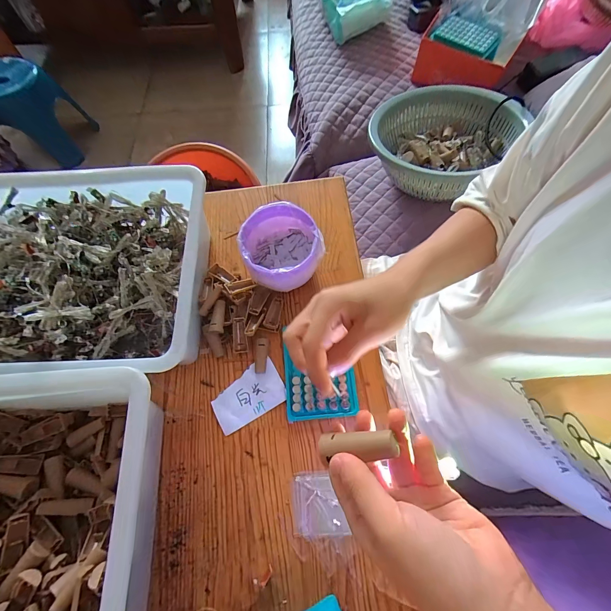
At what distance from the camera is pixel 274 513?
0.37 m

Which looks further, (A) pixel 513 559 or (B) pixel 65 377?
(B) pixel 65 377

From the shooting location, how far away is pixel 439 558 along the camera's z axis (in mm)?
146

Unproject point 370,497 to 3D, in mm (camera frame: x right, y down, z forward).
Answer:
(37, 107, 171)

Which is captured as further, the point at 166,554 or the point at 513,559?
the point at 166,554

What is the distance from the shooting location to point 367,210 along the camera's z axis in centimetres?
64.6

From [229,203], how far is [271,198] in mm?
74

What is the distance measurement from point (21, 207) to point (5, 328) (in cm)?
20.8

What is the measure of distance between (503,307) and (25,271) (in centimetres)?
55.9

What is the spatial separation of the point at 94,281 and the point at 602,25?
117.2cm

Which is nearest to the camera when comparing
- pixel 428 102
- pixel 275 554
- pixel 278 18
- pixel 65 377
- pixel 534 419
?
pixel 534 419

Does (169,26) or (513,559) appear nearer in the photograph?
(513,559)

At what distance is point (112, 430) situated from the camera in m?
0.37

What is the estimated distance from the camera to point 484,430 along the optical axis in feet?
1.15

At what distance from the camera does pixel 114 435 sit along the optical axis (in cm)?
36.8

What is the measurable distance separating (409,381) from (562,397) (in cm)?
21.0

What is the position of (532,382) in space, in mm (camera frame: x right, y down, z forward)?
(188, 63, 253)

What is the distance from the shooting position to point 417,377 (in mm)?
417

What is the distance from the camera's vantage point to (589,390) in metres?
0.20

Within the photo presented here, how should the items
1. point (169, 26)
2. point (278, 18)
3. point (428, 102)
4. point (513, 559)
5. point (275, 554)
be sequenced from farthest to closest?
point (278, 18)
point (169, 26)
point (428, 102)
point (275, 554)
point (513, 559)

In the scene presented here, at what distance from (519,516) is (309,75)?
1037 millimetres

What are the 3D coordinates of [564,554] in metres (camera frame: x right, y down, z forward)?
(0.274, 0.264, 0.324)

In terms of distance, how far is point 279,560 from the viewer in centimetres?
35.4
